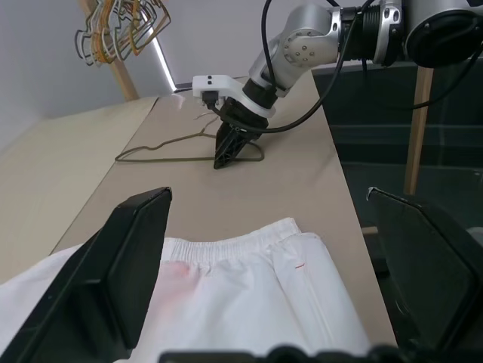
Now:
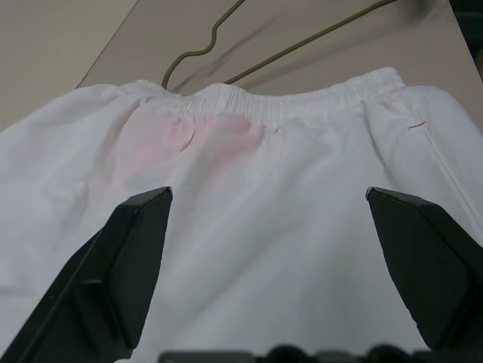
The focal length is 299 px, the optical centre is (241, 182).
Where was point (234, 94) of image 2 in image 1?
[178, 245]
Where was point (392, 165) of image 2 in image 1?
[285, 298]
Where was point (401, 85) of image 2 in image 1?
[296, 231]
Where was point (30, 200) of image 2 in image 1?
hidden
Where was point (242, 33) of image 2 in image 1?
[192, 187]
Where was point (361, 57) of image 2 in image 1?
[275, 205]
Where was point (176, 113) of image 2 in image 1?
hidden
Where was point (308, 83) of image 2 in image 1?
[236, 229]
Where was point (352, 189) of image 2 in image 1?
[257, 319]
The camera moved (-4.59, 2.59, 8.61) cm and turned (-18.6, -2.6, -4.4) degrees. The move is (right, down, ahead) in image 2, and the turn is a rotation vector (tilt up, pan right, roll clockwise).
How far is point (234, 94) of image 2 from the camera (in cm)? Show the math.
In image 1: (178, 245)
Lens distortion: small
Without the rotation = (178, 245) rotated by (18.6, 2.6, 4.4) degrees = (192, 142)
Shift in y = 142 - 94 = 48 px
Pixels from centre = 142 - 182 = -40 px
Depth = (focal length * move down - pixels from centre * move ahead) / shift = (299 * 2.59 - (-40) * 8.61) / 48 = (774.41 - (-344.4)) / 48 = 1118.81 / 48 = 23.3 cm
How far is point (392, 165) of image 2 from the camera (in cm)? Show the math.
In image 1: (285, 298)
Lens distortion: small
Without the rotation = (285, 298) rotated by (18.6, 2.6, 4.4) degrees = (291, 199)
Shift in x = 291 - 392 = -101 px
Pixels from centre = 291 - 241 = 50 px
Depth = (focal length * move right - pixels from centre * move ahead) / shift = (299 * (-4.59) - 50 * 8.61) / (-101) = (-1372.41 - 430.5) / (-101) = -1802.91 / (-101) = 17.9 cm
